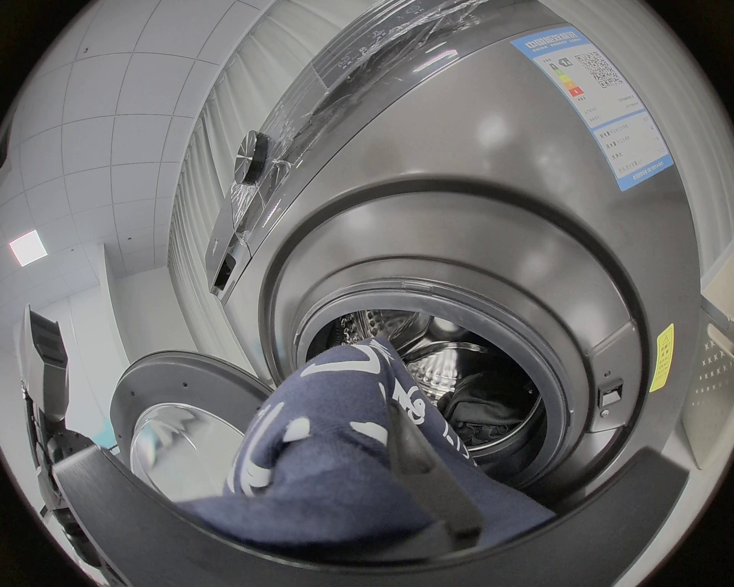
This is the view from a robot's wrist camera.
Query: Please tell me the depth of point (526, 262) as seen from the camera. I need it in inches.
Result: Maybe 3.8 in.
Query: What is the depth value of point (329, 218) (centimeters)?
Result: I'd estimate 15.5 cm.
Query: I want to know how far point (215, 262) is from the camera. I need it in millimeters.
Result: Its depth is about 285 mm.
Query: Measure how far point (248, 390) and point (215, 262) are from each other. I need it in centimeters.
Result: Approximately 21.9 cm.
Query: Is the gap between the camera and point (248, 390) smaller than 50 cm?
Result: Yep
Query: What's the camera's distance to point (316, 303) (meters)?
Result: The depth is 0.201 m.
